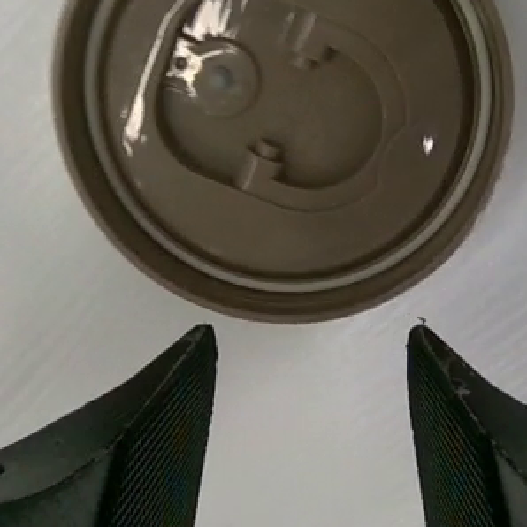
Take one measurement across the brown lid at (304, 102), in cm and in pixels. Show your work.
Actual size ~ 11.5 cm
Edges: (60, 40), (502, 153)
Size in pixels = sqrt((502 - 60)**2 + (153 - 40)**2) = 456 px
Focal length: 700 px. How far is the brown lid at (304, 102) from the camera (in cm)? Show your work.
Depth = focal length * actual size / size in pixels = 700 * 11.5 / 456 = 17.7 cm
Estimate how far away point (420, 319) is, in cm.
20.9
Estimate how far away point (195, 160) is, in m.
0.19
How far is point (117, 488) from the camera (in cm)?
7.5
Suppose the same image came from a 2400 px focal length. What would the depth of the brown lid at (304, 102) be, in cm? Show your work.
Depth = focal length * actual size / size in pixels = 2400 * 11.5 / 456 = 60.5 cm
